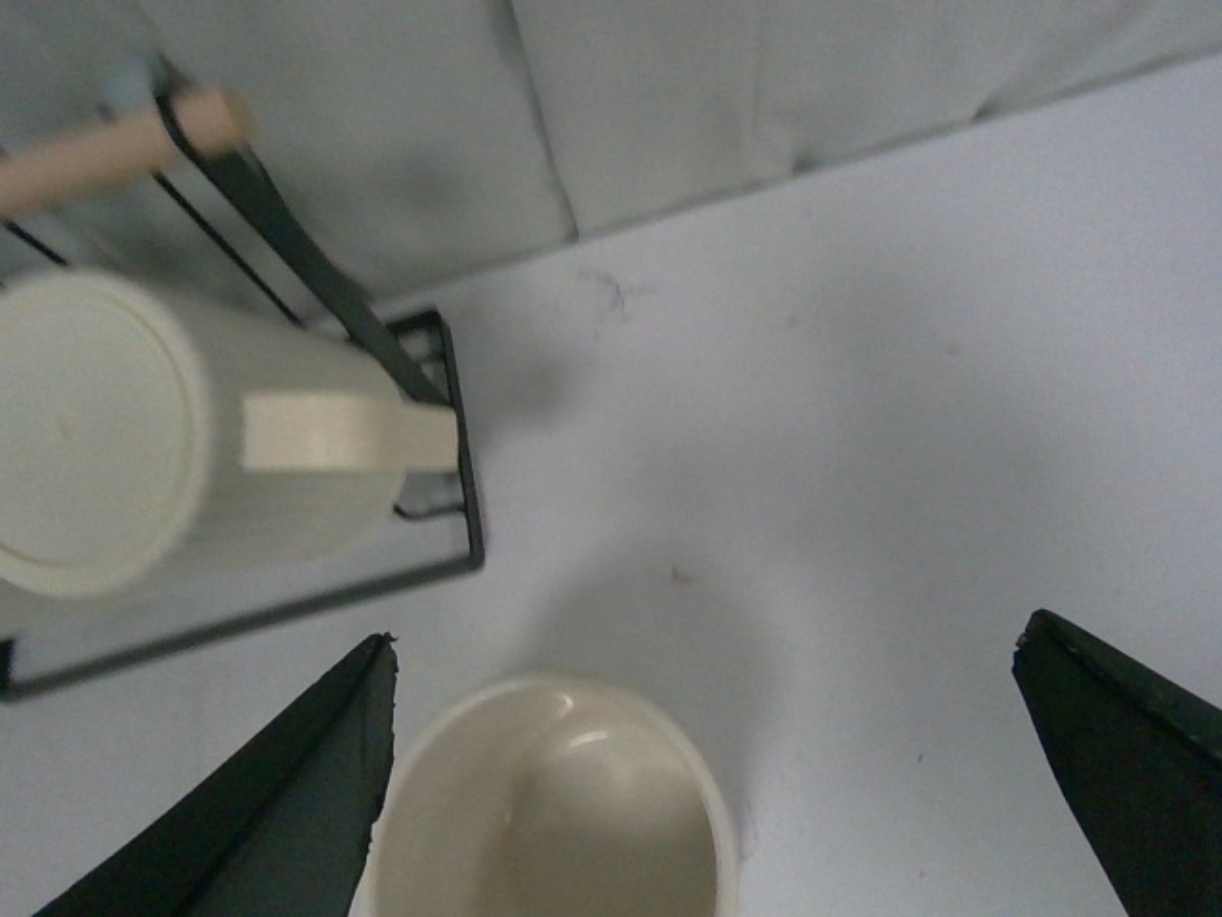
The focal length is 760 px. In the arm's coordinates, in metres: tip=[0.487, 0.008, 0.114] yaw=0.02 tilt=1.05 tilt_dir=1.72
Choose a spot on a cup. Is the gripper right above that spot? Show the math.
Cup: pixel (188, 438)
Spot straight below the gripper: (749, 795)
Offset right in the picture ≈ -0.109 m
Offset up in the picture ≈ 0.056 m
Picture right, in the arm's axes = (cos(yaw), sin(yaw)) = (cos(0.02), sin(0.02)) = (1.000, 0.020)
Picture up, in the arm's axes = (-sin(yaw), cos(yaw)) = (-0.020, 1.000)
Move = offset right × picture right + offset up × picture up = -0.109 × (1.000, 0.020) + 0.056 × (-0.020, 1.000) = (-0.110, 0.054) m
Goal = tip + move = (0.487, 0.008) + (-0.110, 0.054) = (0.377, 0.062) m
Length of the move = √((-0.110)² + 0.054²) = 0.123 m
Lined up (within 0.02 m)? 0.123 ≥ 0.02, so no
